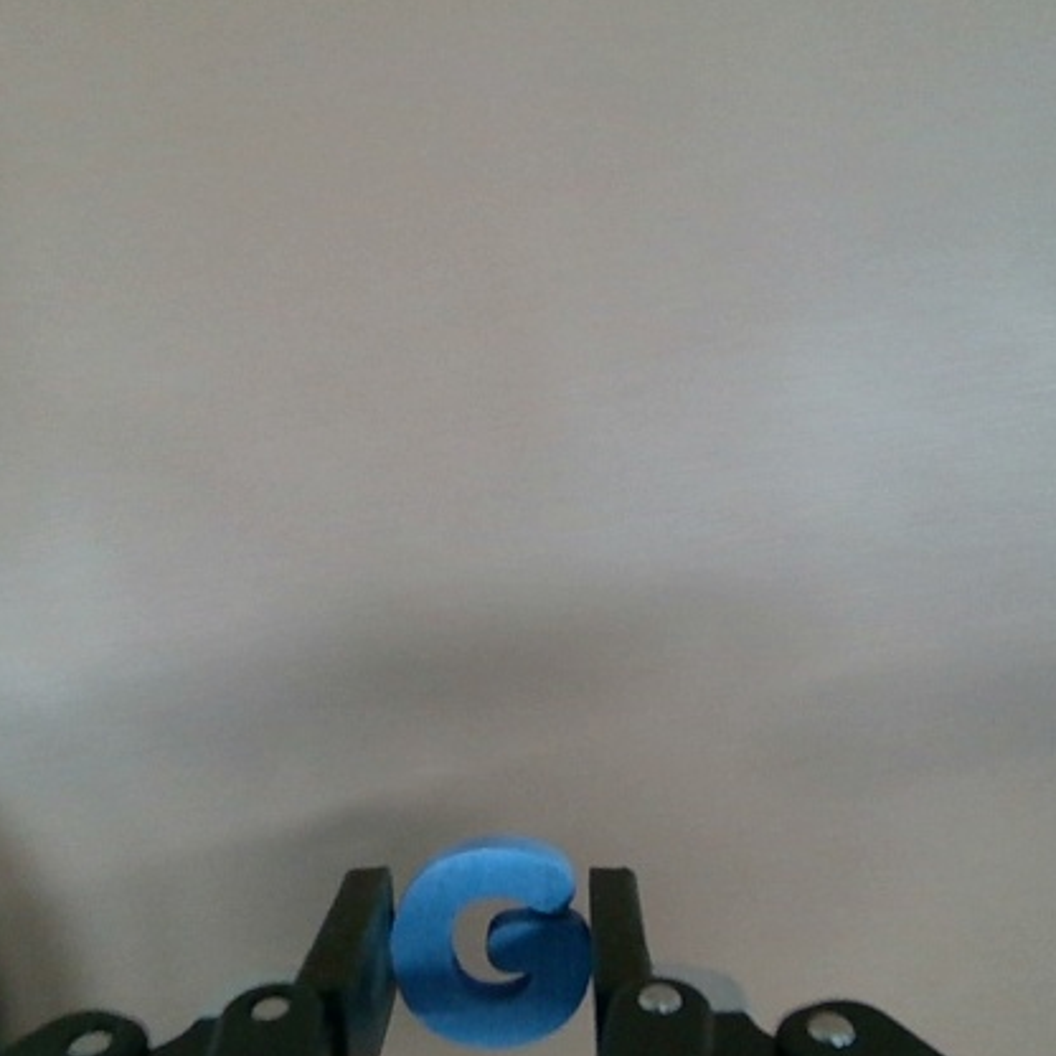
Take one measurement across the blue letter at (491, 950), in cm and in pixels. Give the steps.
Actual size ≈ 3.3 cm
Edge pixels: (471, 849), (510, 1046)
Apparent size = √((510 − 471)² + (1046 − 849)²) = 201 px
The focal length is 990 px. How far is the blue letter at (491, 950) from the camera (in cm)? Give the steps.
Distance from the camera = focal length × actual size / apparent size = 990 × 3.3 / 201 = 16.3 cm
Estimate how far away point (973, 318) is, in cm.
25.8
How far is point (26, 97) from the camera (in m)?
0.282
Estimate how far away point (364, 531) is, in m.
0.275
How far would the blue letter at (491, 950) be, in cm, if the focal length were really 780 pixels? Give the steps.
Distance from the camera = focal length × actual size / apparent size = 780 × 3.3 / 201 = 12.8 cm
